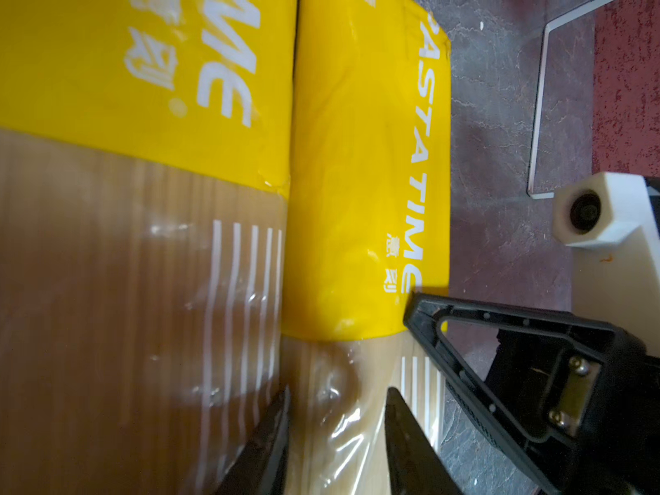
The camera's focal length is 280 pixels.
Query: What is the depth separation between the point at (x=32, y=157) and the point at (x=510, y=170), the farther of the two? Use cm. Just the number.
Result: 20.7
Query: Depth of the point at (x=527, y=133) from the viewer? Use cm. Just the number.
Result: 28.8
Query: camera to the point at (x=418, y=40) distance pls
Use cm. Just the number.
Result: 12.2
